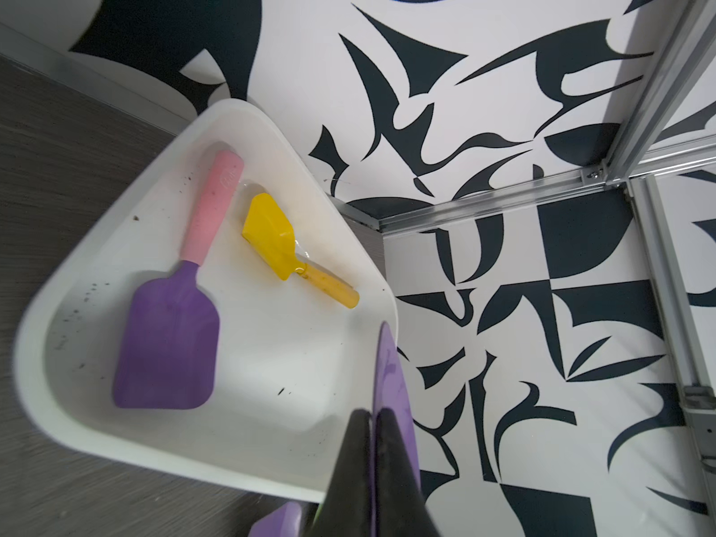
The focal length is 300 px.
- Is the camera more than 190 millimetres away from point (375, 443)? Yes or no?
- No
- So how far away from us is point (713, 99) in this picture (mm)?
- ~330 millimetres
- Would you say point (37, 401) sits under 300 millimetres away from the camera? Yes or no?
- Yes
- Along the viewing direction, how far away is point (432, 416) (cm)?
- ~61.3 centimetres
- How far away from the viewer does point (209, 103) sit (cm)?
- ~29.5 centimetres
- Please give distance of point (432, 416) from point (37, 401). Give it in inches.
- ~23.9 inches
